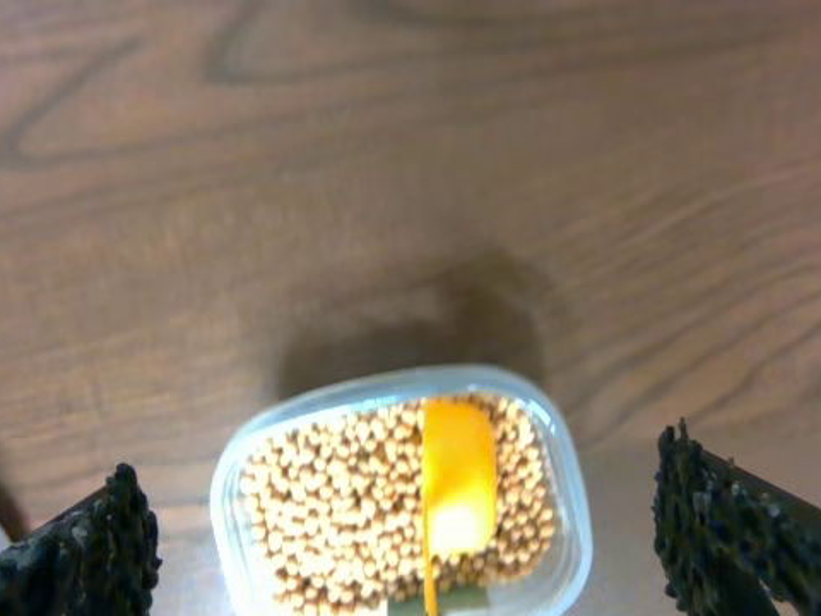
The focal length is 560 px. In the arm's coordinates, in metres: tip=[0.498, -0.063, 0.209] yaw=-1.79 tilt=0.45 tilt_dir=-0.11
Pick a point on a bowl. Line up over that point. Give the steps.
Bowl: at (382, 385)
Where the gripper would land: (402, 391)
Gap right in the picture ≈ -0.009 m
Gap up in the picture ≈ 0.002 m
Picture right, in the arm's axes = (cos(yaw), sin(yaw)) = (cos(-1.79), sin(-1.79)) = (-0.217, -0.976)
Picture up, in the arm's axes = (-sin(yaw), cos(yaw)) = (0.976, -0.217)
Move = gap right × picture right + gap up × picture up = -0.009 × (-0.217, -0.976) + 0.002 × (0.976, -0.217) = (0.004, 0.008) m
Goal = tip + move = (0.498, -0.063) + (0.004, 0.008) = (0.502, -0.055) m
Length of the move = √(0.004² + 0.008²) = 0.009 m
Lined up already (within 0.02 m)? 0.009 < 0.02, so yes
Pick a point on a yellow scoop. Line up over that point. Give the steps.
Yellow scoop: at (459, 433)
Where the gripper would land: (402, 391)
Gap right in the picture ≈ 0.024 m
Gap up in the picture ≈ -0.015 m
Picture right, in the arm's axes = (cos(yaw), sin(yaw)) = (cos(-1.79), sin(-1.79)) = (-0.217, -0.976)
Picture up, in the arm's axes = (-sin(yaw), cos(yaw)) = (0.976, -0.217)
Move = gap right × picture right + gap up × picture up = 0.024 × (-0.217, -0.976) + (-0.015) × (0.976, -0.217) = (-0.020, -0.020) m
Goal = tip + move = (0.498, -0.063) + (-0.020, -0.020) = (0.478, -0.083) m
Length of the move = √((-0.020)² + (-0.020)²) = 0.028 m
Lined up already (within 0.02 m)? 0.028 ≥ 0.02, so no
